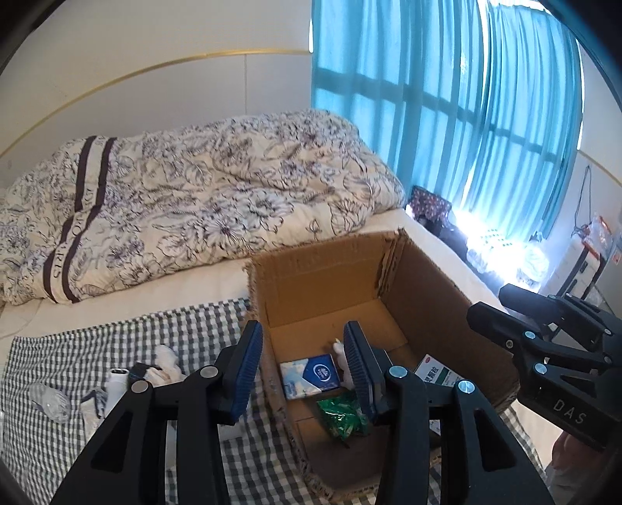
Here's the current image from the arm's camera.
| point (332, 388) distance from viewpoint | 28.2 cm |
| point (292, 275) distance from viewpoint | 31.6 cm |
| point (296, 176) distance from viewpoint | 58.4 cm |
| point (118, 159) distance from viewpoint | 62.1 cm |
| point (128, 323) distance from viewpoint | 36.7 cm |
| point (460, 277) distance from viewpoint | 45.4 cm |
